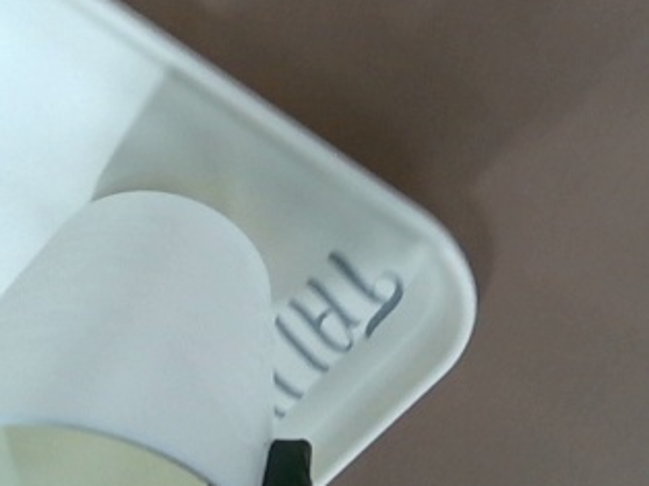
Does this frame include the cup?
yes
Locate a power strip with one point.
no power strip in view
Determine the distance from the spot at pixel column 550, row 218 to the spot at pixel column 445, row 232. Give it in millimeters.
27 millimeters
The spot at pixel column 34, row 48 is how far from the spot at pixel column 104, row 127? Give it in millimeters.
25 millimeters
